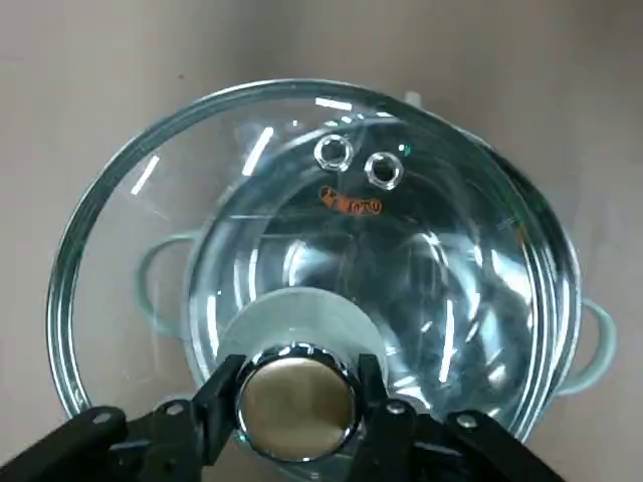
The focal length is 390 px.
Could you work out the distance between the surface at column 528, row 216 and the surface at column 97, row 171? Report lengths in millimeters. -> 348 mm.
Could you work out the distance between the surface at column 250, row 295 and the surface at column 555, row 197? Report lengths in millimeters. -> 286 mm.
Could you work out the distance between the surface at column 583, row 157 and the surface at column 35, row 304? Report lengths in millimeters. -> 529 mm.
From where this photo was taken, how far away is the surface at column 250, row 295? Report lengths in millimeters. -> 256 mm.
